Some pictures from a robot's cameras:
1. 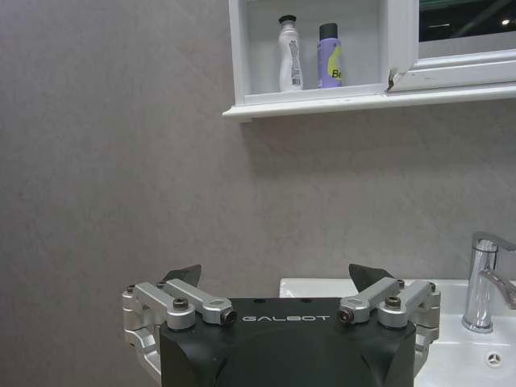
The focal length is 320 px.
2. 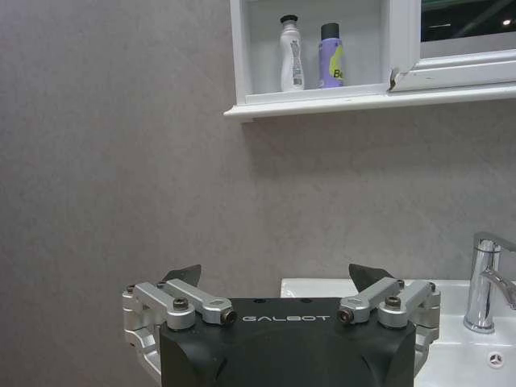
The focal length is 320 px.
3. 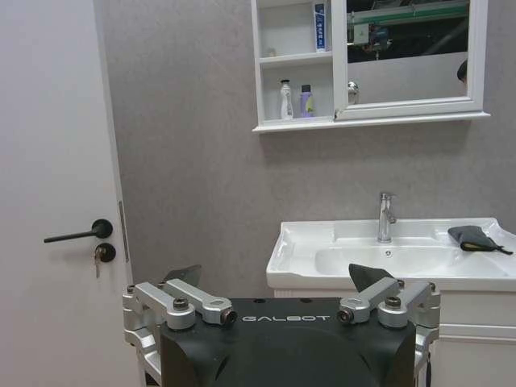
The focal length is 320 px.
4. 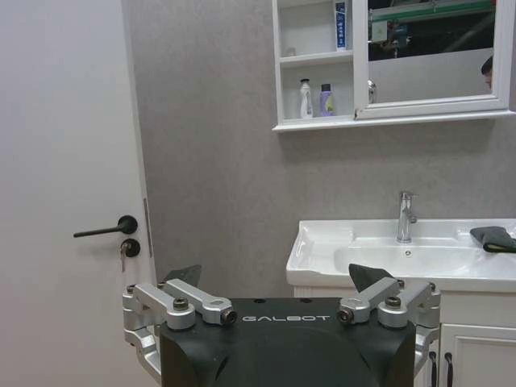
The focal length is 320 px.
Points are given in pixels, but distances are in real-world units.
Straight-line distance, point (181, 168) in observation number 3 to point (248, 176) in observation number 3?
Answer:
Just about 291 mm.
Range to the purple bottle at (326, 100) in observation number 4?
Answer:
Roughly 1138 mm from the viewpoint.
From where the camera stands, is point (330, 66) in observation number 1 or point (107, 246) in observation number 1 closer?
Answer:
Point (330, 66) in observation number 1 is nearer the lens.
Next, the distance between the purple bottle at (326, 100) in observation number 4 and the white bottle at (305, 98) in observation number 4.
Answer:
77 mm or so.
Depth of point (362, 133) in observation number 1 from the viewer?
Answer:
That's 655 mm.
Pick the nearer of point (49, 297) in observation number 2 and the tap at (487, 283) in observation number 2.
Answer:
The tap at (487, 283) in observation number 2 is closer.
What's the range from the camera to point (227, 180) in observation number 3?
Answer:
I'd estimate 1311 mm.
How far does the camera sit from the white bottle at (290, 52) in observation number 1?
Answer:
Its depth is about 593 mm.
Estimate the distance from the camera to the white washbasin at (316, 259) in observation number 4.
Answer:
Roughly 1038 mm from the viewpoint.
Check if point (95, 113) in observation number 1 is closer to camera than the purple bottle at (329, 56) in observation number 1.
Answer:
no
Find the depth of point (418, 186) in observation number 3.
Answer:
It's about 1189 mm away.
